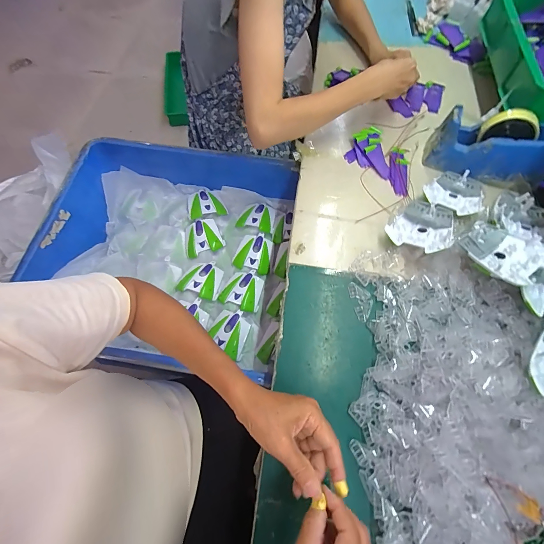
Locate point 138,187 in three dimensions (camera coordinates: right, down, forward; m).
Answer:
(-0.360, -0.227, 0.780)

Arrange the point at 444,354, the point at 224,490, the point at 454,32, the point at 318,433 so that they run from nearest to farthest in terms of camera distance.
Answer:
the point at 318,433
the point at 444,354
the point at 224,490
the point at 454,32

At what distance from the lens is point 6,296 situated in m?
0.219

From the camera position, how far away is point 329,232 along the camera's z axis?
524 millimetres

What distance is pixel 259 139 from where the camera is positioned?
533 mm

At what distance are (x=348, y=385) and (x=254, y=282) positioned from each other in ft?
1.052

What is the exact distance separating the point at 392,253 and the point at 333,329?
17.3 cm

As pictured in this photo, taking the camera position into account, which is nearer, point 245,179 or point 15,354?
point 15,354

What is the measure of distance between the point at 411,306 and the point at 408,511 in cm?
25.5

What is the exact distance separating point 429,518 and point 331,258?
35.5 cm

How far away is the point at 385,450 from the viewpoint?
1.209 ft

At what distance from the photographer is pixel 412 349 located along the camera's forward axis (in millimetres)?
415

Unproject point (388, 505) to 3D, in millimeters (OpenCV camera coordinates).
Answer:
(141, 283, 350)

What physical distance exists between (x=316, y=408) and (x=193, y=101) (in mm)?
724

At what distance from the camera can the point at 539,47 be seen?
1.932 feet

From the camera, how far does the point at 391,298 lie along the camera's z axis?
18.16 inches

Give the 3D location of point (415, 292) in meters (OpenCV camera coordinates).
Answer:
(0.230, 0.032, 0.464)

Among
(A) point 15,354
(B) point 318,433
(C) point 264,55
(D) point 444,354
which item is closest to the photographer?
(A) point 15,354

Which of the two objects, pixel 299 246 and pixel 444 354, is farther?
pixel 299 246

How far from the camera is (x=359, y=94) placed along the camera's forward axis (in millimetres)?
525

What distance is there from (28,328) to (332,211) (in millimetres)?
463

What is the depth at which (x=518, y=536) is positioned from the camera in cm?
31.6

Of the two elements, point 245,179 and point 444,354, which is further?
point 245,179
